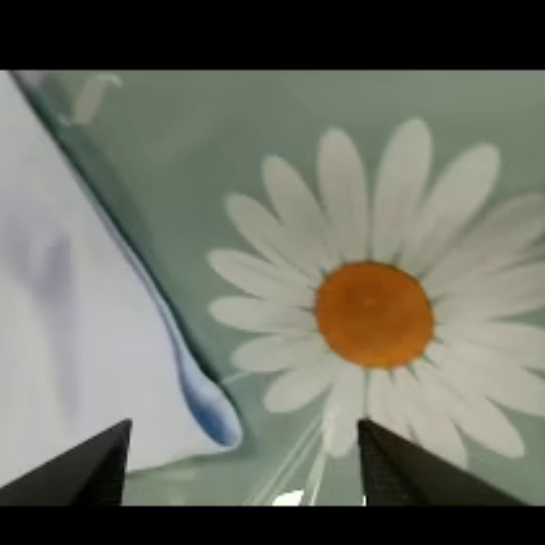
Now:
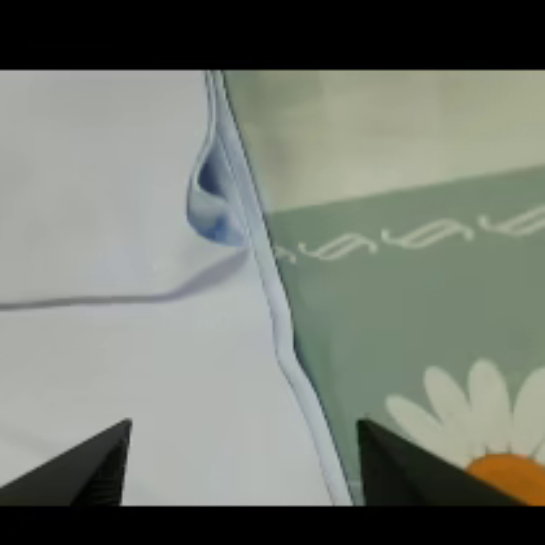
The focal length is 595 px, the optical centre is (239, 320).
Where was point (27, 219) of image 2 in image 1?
out of view
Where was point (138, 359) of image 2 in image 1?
[14, 333]
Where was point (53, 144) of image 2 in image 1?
out of view
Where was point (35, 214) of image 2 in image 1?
out of view
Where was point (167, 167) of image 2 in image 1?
out of view
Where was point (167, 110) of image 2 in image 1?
out of view
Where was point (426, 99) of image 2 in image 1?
out of view
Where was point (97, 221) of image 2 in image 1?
out of view
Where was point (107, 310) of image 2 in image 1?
out of view
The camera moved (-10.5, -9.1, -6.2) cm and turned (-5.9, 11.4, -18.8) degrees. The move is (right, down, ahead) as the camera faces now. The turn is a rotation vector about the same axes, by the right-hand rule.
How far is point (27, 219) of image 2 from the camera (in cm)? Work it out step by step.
Match in image 1: out of view, so can't triangulate
Estimated depth ≈ 33.2 cm
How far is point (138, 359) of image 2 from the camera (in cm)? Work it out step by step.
Match in image 1: (14, 333)
Lens distortion: small
Without the rotation = (14, 333) rotated by (5.9, -11.4, 18.8) degrees = (-116, 168)
Disparity in x = -116 - 138 = -254 px
Pixels from centre = -116 - 239 = -355 px
Depth = (focal length * move right - pixels from centre * move ahead) / disparity = (595 * (-10.5) - (-355) * (-6.2)) / (-254) = (-6247.5 - 2201) / (-254) = -8448.5 / (-254) = 33.3 cm
